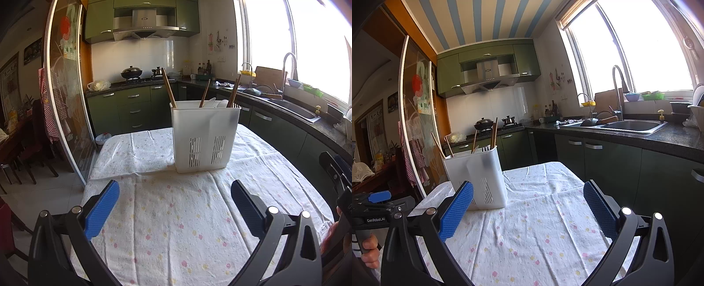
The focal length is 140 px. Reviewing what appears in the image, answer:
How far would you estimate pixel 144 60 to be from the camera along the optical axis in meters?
1.916

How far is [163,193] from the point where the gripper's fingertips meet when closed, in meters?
0.157

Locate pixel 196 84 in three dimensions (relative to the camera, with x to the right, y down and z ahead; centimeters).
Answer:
(23.2, -63.4, 133.2)

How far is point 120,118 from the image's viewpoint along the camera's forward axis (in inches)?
68.88

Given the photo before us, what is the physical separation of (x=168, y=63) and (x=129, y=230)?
2470 mm

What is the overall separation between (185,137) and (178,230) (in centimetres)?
17.5

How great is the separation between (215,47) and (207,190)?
203.6 cm

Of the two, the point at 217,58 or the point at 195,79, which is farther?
the point at 195,79

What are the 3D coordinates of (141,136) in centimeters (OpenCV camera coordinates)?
(-12.5, -2.9, 49.3)

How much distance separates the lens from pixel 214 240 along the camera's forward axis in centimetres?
17.4

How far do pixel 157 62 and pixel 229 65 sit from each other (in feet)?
4.025

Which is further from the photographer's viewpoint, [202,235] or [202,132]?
[202,132]

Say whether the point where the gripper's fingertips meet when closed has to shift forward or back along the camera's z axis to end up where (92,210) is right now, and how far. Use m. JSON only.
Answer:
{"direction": "back", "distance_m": 0.064}

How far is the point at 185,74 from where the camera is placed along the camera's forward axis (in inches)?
88.03

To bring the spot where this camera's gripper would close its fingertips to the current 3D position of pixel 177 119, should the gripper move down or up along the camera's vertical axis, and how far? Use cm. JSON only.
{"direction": "up", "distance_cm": 8.0}

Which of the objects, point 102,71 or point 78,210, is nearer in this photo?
point 78,210

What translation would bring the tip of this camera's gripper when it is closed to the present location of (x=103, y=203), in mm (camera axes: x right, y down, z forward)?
(-50, 6, -52)

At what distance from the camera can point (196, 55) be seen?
6.391 ft

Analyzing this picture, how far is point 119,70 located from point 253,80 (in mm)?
1955

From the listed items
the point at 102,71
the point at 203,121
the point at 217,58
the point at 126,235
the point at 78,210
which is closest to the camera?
the point at 78,210

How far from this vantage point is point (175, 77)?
2161mm

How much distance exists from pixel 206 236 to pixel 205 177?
0.469 ft

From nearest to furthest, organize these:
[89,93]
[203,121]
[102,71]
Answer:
[203,121], [89,93], [102,71]

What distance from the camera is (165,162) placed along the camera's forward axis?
0.355m

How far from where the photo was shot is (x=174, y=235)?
7.39 inches

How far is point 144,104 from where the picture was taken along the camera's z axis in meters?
1.777

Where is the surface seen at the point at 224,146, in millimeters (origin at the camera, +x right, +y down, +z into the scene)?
(111, 5, 291)
